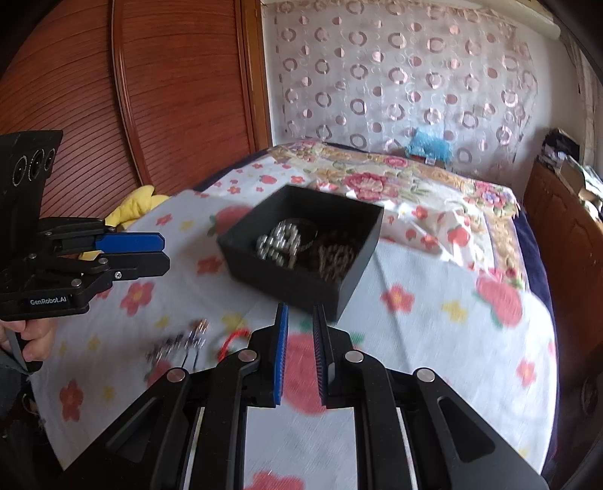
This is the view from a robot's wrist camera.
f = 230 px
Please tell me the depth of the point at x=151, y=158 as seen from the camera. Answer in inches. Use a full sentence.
In this image, the depth of the point at x=151, y=158 is roughly 28.6 in.
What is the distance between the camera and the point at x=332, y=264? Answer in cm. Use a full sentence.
The point at x=332, y=264 appears at a camera distance of 23.8 cm.
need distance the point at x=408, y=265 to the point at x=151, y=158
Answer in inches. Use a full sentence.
The actual distance between the point at x=408, y=265 and the point at x=151, y=158 is close to 37.4 in.
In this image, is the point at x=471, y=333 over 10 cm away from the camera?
Yep.
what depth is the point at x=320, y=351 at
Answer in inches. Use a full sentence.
The distance from the camera to the point at x=320, y=351 is 3.3 in.
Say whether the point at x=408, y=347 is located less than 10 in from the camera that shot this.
Yep.
